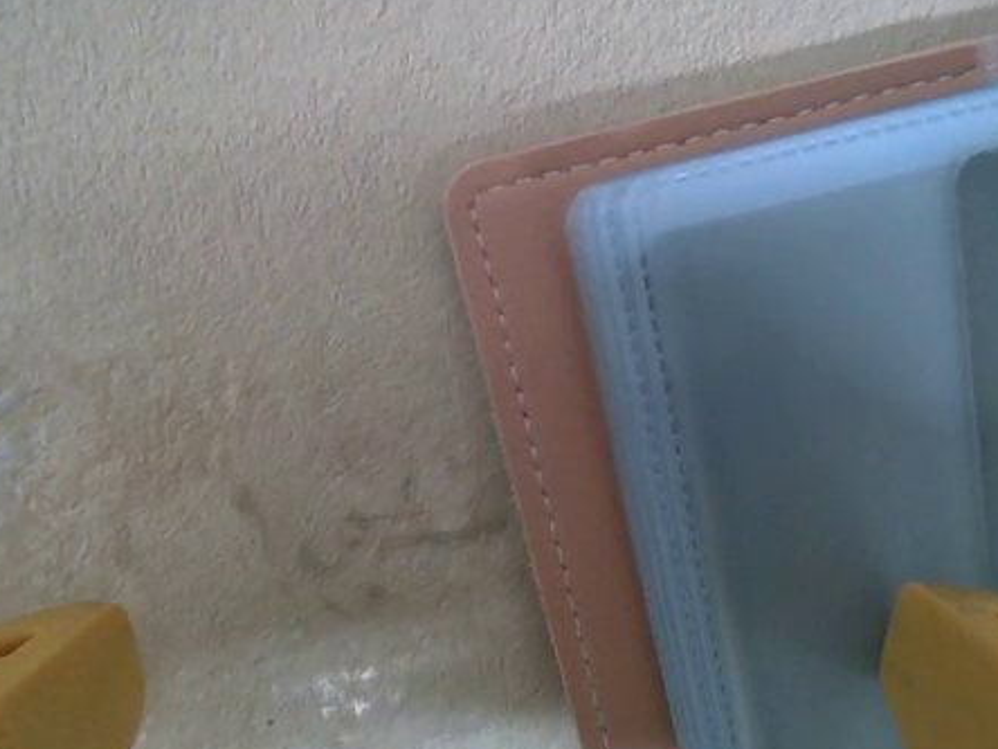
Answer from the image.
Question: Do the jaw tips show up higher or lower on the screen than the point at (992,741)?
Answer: higher

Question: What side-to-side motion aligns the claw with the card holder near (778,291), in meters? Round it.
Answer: right: 0.03 m

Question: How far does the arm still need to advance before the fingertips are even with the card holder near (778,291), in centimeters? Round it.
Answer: 1 cm

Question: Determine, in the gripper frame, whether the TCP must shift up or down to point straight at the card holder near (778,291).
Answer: up

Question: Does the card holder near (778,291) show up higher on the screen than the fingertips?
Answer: yes

